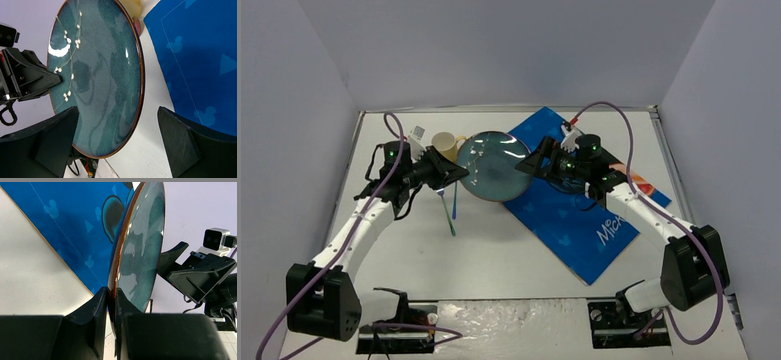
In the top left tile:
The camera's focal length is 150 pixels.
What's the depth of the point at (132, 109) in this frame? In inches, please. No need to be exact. The depth is 5 in.
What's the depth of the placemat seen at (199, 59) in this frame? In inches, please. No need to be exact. The depth is 11 in.
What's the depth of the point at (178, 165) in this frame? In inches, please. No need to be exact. The depth is 4 in.
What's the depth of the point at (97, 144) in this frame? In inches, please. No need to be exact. The depth is 7 in.
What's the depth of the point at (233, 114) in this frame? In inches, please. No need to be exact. The depth is 9 in.
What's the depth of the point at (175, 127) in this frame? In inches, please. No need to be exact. The depth is 4 in.
